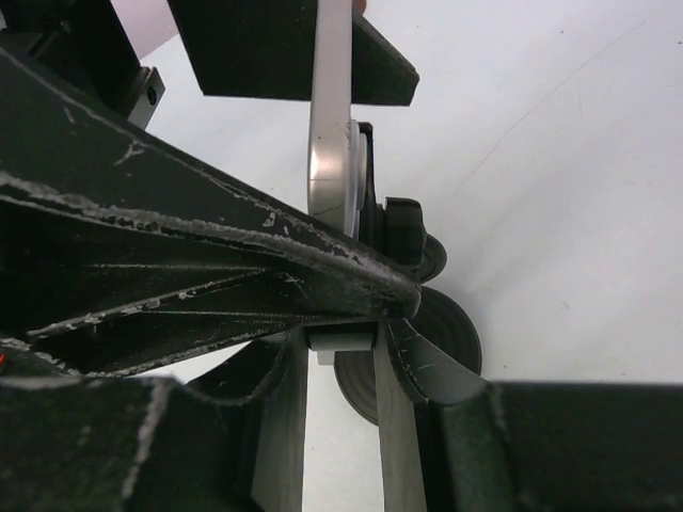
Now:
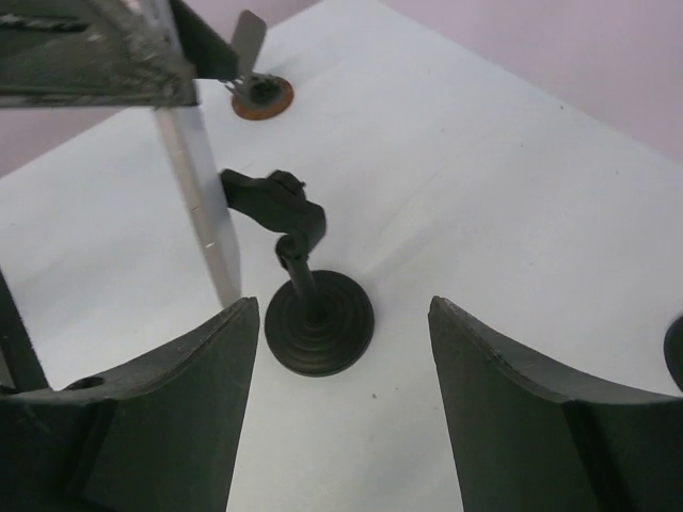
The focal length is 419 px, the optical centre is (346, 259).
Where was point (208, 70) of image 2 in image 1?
moved
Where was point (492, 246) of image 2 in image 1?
[634, 183]
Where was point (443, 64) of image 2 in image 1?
out of view
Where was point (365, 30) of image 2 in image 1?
out of view
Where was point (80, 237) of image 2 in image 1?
hidden
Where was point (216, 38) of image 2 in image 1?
moved
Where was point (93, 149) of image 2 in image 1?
hidden
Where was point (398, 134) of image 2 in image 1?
[500, 42]
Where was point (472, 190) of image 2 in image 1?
[604, 109]
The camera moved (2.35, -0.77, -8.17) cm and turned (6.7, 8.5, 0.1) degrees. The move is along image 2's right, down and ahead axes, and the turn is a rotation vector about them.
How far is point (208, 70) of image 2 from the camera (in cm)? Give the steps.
Same point in image 1: it moved, so can't triangulate
Depth ≈ 20.2 cm
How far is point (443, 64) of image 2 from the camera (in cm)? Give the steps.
Same point in image 1: out of view, so can't triangulate
Depth ≈ 62.3 cm
